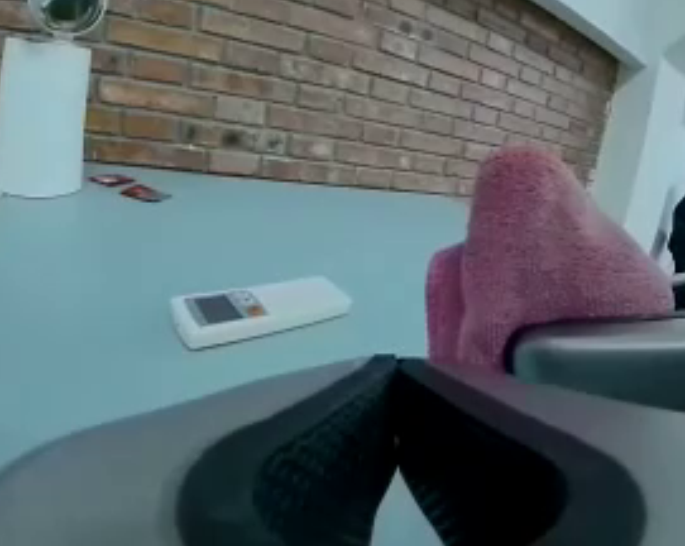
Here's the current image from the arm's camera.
<question>Is it the case that point (559, 122) lies farther from the camera than point (109, 84)?</question>
<answer>yes</answer>
<question>Is it the case that point (387, 527) lies farther from the camera than point (620, 137)?</question>
<answer>no</answer>
<question>Is it the case that point (635, 125) lies farther from the camera than point (607, 294)?</question>
<answer>yes</answer>
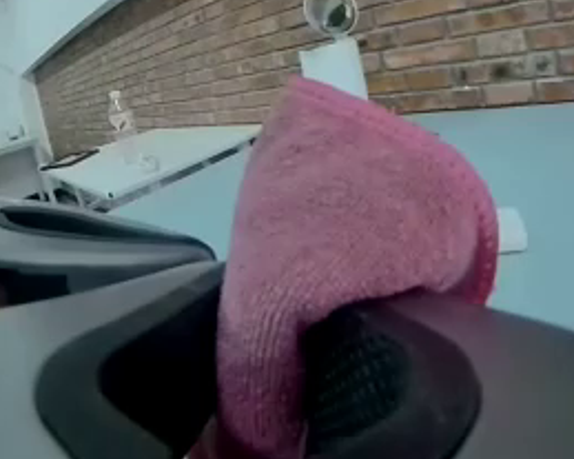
<question>Is it the case that point (49, 45) lies farther from the camera than point (366, 129)?</question>
<answer>yes</answer>
<question>Is it the case that point (67, 63) lies farther from the camera than point (187, 36)?</question>
<answer>yes</answer>
<question>Is it the case that point (528, 178) lies farther from the camera than point (167, 14)?</question>
<answer>no</answer>
